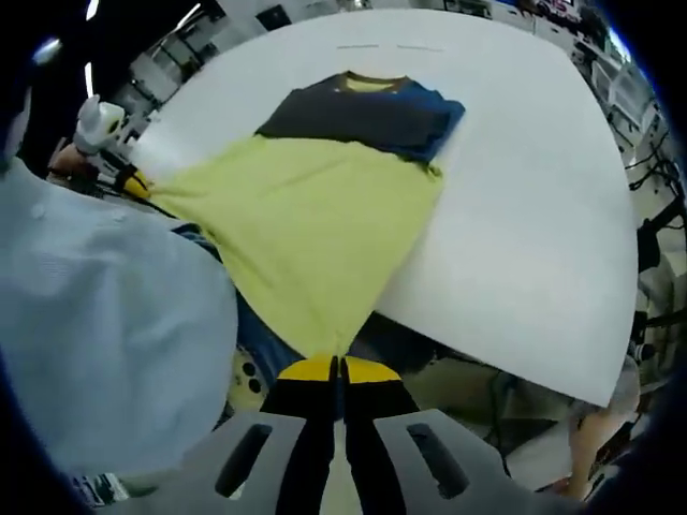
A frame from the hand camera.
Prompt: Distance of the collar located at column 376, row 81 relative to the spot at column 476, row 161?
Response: 230 millimeters

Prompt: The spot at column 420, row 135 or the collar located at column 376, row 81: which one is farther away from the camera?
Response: the collar located at column 376, row 81

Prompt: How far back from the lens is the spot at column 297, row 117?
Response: 325 millimeters

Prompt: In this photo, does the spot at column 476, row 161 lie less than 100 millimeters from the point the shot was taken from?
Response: nope

